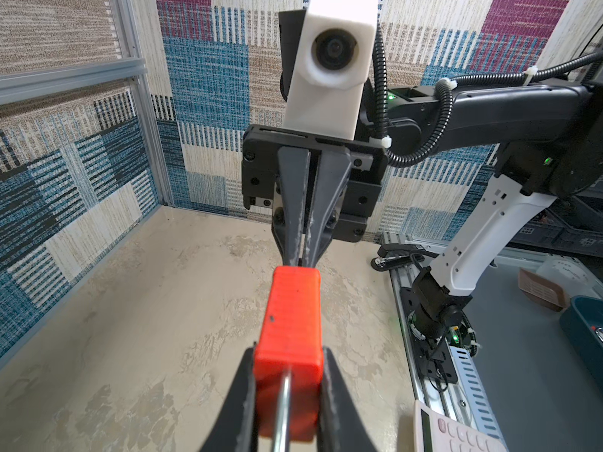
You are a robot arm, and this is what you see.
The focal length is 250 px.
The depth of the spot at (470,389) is 482 mm.
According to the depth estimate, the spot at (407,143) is 242 mm from the camera.
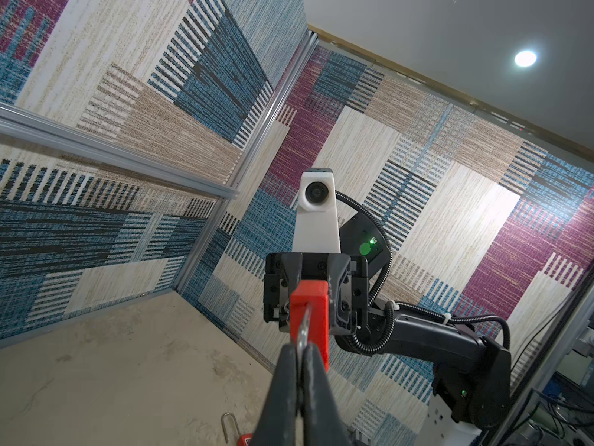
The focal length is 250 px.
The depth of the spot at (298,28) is 753 mm.
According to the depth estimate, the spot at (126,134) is 488 mm from the camera.
